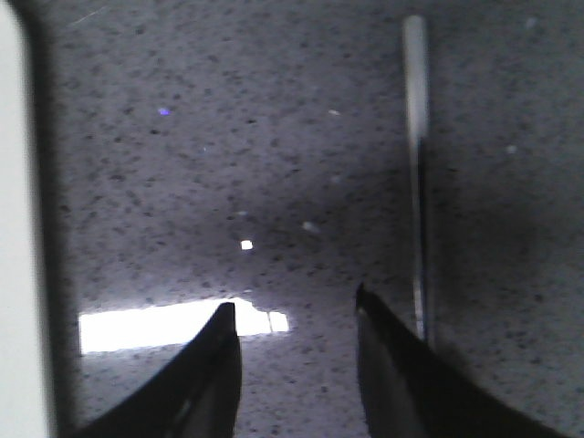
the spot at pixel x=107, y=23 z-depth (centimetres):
19.1
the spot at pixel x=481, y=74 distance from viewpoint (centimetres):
18.6
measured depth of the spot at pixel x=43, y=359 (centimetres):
18.4
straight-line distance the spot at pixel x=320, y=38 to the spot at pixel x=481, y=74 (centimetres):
6.8
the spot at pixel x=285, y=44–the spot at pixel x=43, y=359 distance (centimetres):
16.3
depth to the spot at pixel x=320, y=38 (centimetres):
18.8
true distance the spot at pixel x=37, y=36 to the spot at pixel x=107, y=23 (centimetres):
3.0
